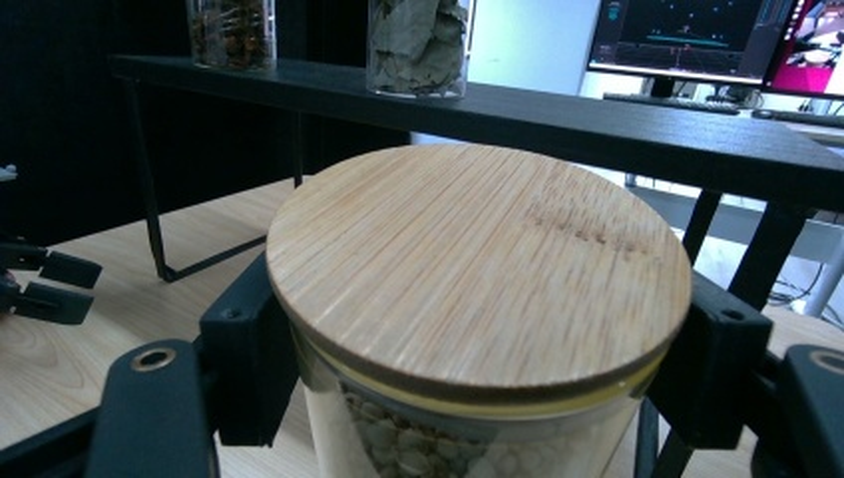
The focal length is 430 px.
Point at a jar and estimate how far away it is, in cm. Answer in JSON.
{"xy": [421, 28], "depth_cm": 24.1}
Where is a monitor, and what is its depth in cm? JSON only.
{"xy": [665, 40], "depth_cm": 160.1}
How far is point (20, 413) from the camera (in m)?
0.289
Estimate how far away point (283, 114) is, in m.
1.636
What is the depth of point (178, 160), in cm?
133.8
